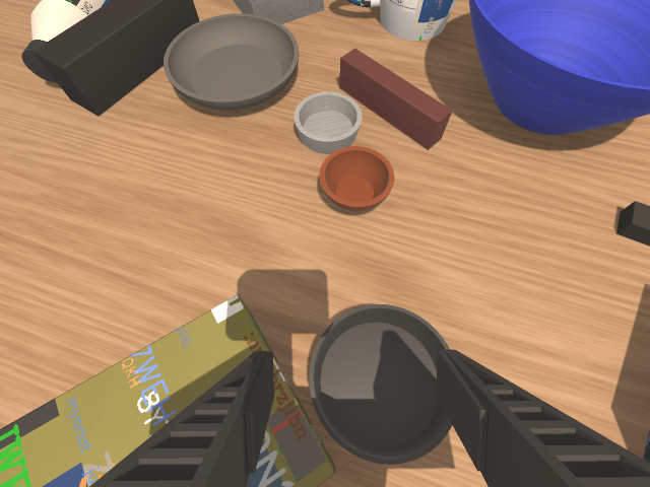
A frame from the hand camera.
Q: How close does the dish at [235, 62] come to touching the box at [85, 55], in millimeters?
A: 11
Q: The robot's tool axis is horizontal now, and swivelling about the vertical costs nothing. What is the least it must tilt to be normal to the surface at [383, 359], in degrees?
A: 90
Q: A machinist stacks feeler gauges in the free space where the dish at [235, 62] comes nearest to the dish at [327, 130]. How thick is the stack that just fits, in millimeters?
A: 21
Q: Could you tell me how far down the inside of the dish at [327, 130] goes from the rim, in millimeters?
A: 13
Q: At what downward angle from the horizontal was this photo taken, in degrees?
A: 63
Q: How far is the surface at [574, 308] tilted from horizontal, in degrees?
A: 0
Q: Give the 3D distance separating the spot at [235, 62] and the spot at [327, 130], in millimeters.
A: 115
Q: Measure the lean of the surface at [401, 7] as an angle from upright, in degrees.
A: 6
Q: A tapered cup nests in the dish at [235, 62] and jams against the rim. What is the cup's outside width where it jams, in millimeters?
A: 104
